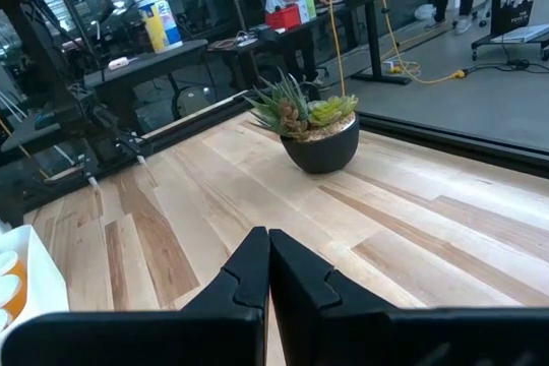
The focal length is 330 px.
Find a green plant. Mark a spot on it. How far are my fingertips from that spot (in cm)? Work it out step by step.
Where the fingertips would meet: at (271, 240), depth ≈ 10.9 cm
Green plant: at (330, 110), depth ≈ 40.6 cm
Forward = object depth - fingertip depth = 40.6 - 10.9 = 29.7 cm
Right of the fingertips ≈ 10.2 cm
Down from the fingertips ≈ -10.9 cm
Distance = √(forward² + right² + down²) = √(29.7² + 10.2² + (-10.9)²) = 33.2 cm
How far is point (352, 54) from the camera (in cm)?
366.3
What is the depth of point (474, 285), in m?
0.23
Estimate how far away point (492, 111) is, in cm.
206.3
